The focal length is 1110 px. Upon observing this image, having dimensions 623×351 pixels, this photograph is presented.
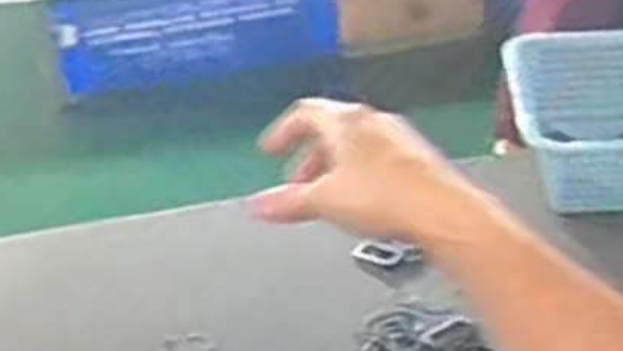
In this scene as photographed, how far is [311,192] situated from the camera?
537 mm

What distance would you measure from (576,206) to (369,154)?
84.9 cm

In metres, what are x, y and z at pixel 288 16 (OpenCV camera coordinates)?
(-0.060, -0.418, 2.944)

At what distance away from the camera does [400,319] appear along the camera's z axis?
1.203 m

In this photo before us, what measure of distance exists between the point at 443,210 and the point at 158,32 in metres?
2.521

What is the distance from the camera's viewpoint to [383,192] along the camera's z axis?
1.675ft

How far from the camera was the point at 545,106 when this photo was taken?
4.829ft

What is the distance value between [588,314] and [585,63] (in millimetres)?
1025

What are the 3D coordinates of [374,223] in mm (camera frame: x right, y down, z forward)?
(29, 22, 516)

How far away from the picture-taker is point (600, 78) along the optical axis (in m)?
1.433

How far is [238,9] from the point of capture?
291.2 cm

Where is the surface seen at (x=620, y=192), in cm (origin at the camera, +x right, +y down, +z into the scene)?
(36.6, 2.0, 130.0)

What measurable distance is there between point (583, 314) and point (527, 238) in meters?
0.040

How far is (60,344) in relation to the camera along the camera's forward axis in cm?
120.7

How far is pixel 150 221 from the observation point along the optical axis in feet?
4.602

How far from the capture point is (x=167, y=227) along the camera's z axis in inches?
54.99

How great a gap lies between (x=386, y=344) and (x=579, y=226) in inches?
12.20
